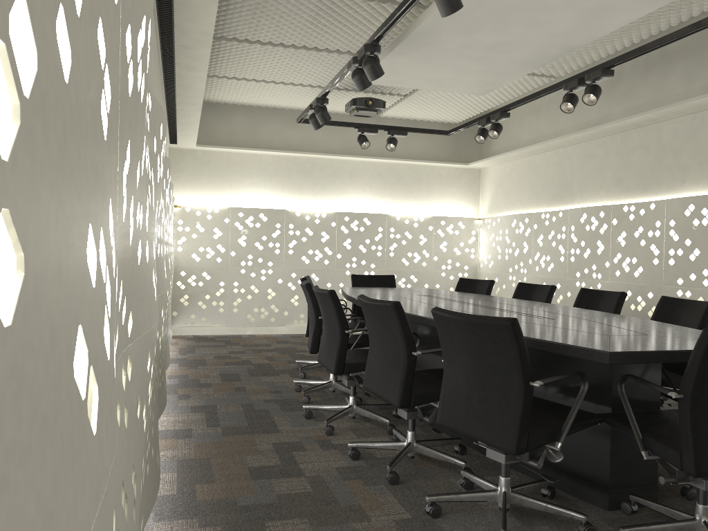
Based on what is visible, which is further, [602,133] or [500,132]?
[602,133]

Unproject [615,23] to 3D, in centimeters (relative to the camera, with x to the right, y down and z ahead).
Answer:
(133, -123, 312)

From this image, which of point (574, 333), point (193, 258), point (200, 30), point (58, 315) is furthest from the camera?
point (193, 258)

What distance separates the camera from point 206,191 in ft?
22.0

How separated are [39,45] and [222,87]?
5.82m

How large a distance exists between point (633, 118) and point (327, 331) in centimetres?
300

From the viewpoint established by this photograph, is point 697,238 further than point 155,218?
Yes

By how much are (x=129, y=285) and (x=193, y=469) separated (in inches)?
68.7

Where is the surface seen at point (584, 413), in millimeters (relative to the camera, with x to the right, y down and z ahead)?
(841, 538, 2236)

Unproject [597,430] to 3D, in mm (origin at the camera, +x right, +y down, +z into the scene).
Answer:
(936, 634, 2356)

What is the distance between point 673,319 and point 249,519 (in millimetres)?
2397

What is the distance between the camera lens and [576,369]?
2.44 meters

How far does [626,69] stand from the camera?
514cm

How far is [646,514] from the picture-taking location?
2.29 meters

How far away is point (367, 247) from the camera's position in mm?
7085

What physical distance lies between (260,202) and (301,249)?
70cm

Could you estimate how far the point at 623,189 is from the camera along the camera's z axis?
16.9 feet

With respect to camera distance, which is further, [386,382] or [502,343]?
[386,382]

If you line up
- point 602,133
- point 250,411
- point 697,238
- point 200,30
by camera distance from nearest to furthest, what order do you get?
1. point 200,30
2. point 250,411
3. point 697,238
4. point 602,133

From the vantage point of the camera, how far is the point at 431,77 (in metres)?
4.16

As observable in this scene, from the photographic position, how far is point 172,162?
6.60 metres

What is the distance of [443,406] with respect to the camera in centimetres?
229

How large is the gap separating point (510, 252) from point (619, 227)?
1.85 metres
